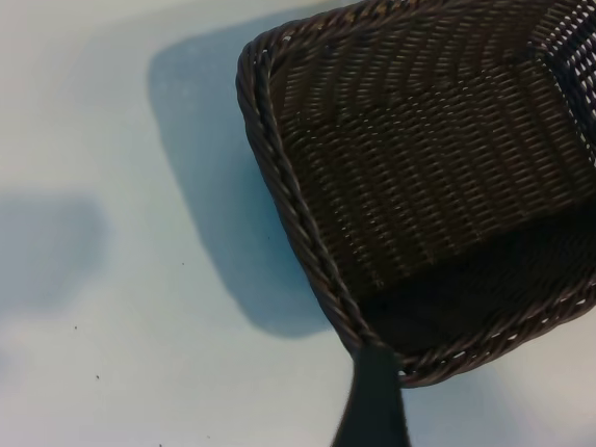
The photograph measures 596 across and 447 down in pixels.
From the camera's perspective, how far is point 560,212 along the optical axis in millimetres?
405

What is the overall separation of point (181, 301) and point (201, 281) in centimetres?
1.7

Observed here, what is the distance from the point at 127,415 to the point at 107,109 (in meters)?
0.186

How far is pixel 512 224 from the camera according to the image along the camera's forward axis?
0.397 m

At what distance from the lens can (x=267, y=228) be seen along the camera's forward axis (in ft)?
1.187

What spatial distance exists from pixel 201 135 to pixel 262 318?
0.420ft

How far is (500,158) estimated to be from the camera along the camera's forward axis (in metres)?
0.410

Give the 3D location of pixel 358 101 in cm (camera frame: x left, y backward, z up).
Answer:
(-4.3, -38.2, 8.7)

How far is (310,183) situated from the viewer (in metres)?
0.365

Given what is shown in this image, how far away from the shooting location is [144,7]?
370 mm

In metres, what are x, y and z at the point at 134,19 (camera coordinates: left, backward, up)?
(0.112, -0.366, 0.140)

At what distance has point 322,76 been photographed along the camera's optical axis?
1.117 ft

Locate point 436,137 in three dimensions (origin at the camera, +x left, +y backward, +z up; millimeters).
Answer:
(-103, -399, 64)

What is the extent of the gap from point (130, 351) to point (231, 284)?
0.071 m

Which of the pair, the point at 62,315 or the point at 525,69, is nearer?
the point at 62,315

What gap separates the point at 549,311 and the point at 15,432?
0.294 meters

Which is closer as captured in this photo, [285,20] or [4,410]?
[4,410]

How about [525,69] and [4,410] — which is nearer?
[4,410]

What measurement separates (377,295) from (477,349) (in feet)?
0.298

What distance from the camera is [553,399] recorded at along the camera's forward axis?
39.3 centimetres

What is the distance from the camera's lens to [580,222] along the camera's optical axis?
39.0 cm
